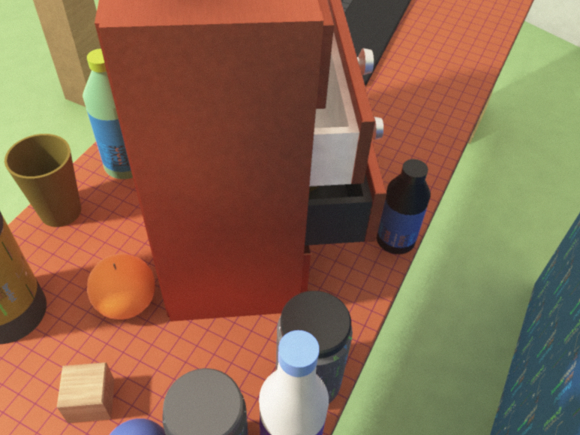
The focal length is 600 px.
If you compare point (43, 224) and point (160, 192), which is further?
point (43, 224)

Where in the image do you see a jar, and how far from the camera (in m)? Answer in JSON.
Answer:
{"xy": [205, 410], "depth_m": 0.498}

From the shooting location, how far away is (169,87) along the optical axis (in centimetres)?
45.1

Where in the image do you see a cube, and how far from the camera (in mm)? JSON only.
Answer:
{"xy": [85, 392], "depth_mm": 609}

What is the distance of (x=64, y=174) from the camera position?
73.4 cm

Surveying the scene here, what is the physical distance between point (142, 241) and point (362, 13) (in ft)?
2.07

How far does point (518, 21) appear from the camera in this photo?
1.15m

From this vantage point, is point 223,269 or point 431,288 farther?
point 431,288

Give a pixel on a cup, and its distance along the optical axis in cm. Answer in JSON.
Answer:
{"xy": [49, 188], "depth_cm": 73.1}

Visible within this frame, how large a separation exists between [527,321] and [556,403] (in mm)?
690

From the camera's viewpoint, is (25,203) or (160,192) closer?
(160,192)

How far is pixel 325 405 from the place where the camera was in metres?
0.51

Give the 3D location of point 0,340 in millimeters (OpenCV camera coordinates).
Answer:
(-331, 140, 682)

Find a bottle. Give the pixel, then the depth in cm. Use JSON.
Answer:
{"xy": [294, 395], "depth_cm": 47.2}

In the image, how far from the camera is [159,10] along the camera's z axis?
42.3 centimetres

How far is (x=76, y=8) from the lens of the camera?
6.611 feet

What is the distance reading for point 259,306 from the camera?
2.323 ft

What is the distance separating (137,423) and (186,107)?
0.31m

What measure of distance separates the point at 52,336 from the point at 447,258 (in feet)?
4.73

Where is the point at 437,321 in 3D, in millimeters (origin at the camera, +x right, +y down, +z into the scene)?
(433, 305, 1763)

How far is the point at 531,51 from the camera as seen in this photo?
8.664ft
